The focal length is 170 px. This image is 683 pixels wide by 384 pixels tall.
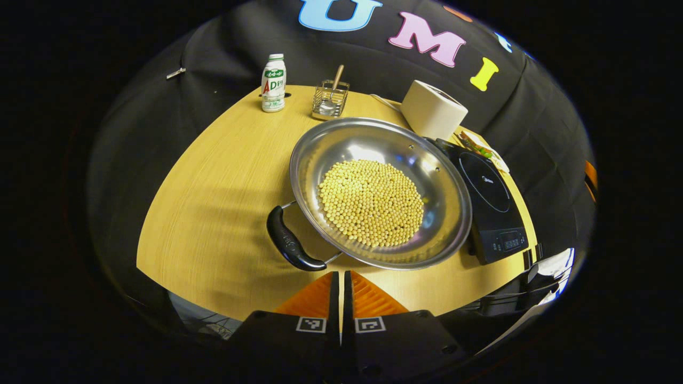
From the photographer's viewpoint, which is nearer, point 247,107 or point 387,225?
point 387,225

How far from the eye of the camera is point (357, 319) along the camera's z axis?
6.4cm

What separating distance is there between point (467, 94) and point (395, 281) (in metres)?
1.071

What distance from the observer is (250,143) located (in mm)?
297

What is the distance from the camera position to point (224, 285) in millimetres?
145

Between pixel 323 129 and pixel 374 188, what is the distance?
136 millimetres

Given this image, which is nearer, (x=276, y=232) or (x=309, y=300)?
(x=309, y=300)

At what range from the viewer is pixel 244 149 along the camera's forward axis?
28.3 centimetres

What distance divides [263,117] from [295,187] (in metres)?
0.329

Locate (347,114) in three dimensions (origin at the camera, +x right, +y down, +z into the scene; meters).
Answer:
(0.005, -0.266, 0.447)

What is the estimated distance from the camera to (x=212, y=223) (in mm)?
187

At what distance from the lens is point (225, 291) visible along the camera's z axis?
0.139 m

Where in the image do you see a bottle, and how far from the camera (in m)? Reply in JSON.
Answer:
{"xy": [273, 82], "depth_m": 0.306}

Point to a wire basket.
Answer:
(330, 99)

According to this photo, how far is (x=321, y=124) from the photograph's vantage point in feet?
0.820

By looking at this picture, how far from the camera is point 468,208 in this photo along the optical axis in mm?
222

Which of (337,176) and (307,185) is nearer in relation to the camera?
(307,185)

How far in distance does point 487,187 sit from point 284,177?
1.434ft

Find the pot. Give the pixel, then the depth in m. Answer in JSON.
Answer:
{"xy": [380, 192], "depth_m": 0.273}

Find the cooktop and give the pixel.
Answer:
(493, 206)

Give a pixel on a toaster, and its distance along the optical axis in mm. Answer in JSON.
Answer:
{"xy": [432, 109], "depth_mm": 362}

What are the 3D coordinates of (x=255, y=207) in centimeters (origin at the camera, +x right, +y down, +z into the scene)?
(-12.8, 1.8, 22.3)
